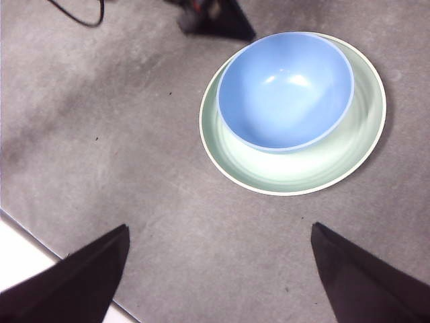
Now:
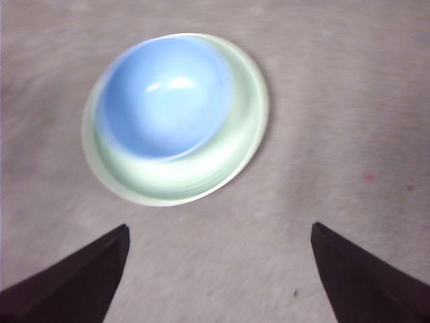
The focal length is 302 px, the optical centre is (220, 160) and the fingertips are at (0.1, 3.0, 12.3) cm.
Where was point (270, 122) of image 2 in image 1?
[383, 137]
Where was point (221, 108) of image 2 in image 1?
[337, 112]
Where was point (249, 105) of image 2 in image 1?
[366, 114]
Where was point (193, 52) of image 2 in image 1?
[320, 51]
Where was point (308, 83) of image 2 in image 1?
out of view
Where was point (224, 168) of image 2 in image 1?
[326, 172]
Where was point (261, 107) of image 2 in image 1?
[380, 119]
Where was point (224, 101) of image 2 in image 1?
[342, 106]
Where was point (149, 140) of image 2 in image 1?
[255, 129]
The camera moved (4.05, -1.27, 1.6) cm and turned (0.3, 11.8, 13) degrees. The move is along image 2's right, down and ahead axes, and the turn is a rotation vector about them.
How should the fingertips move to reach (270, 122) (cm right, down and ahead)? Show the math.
Same point in image 1: (383, 137)
Lens distortion: small
Corrected for the turn = (383, 137) rotated by (-0.3, -11.8, -13) degrees = (302, 114)
Shift in x = 302 - 270 = 32 px
Pixels from centre = 302 - 220 = 82 px
Depth = (focal length * move right - pixels from centre * move ahead) / shift = (302 * 4.05 - 82 * 1.6) / 32 = (1223.1 - 131.2) / 32 = 1091.9 / 32 = 34.1 cm
Right of the camera = (x - centre x) * depth / focal length = (270 - 220) * 34.1 / 302 = 5.6 cm
Down from the camera = (y - centre y) * depth / focal length = (122 - 160) * 34.1 / 302 = -4.3 cm
Offset = (right, down, depth) - fingertips = (5.6, -4.3, 34.1) - (0.1, 3.0, 12.3) = (5.5, -7.3, 21.8) cm
Between the fingers? no
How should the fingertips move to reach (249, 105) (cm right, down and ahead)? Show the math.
Same point in image 1: (366, 114)
Lens distortion: small
Corrected for the turn = (366, 114) rotated by (-0.3, -11.8, -13) degrees = (283, 96)
Shift in x = 283 - 249 = 34 px
Pixels from centre = 283 - 220 = 63 px
Depth = (focal length * move right - pixels from centre * move ahead) / shift = (302 * 4.05 - 63 * 1.6) / 34 = (1223.1 - 100.8) / 34 = 1122.3 / 34 = 33.0 cm
Right of the camera = (x - centre x) * depth / focal length = (249 - 220) * 33.0 / 302 = 3.2 cm
Down from the camera = (y - centre y) * depth / focal length = (105 - 160) * 33.0 / 302 = -6.0 cm
Offset = (right, down, depth) - fingertips = (3.2, -6.0, 33.0) - (0.1, 3.0, 12.3) = (3.1, -9.0, 20.7) cm
Between the fingers? no
